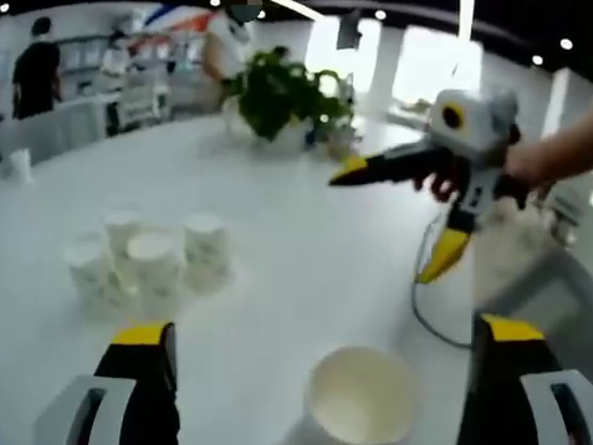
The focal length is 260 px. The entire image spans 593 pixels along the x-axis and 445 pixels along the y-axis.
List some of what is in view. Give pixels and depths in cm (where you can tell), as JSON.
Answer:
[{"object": "potted green plant", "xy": [286, 95], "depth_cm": 64.5}, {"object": "white table", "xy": [292, 216], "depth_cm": 48.2}, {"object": "cable", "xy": [415, 311]}]

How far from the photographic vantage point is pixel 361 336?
0.903ft

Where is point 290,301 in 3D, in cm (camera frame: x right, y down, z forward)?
(-0.8, 9.6, 31.2)

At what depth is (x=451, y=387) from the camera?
0.690 feet

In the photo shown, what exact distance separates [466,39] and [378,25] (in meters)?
1.712

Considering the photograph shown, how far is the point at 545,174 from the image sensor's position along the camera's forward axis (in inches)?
7.60

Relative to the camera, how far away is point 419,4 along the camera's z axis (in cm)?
289.7

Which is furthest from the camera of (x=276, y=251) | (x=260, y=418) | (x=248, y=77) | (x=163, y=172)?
(x=248, y=77)

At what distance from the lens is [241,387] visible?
0.688 ft

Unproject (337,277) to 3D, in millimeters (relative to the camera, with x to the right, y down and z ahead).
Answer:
(56, 77, 358)

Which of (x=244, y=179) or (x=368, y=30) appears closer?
(x=244, y=179)

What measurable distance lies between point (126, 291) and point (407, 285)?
0.374 meters

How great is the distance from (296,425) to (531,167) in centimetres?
34.7

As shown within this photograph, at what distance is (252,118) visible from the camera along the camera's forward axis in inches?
27.96

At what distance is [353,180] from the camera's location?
282mm

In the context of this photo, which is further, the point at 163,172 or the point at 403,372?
the point at 163,172

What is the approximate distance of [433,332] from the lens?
27.8cm

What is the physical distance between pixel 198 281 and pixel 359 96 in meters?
5.049
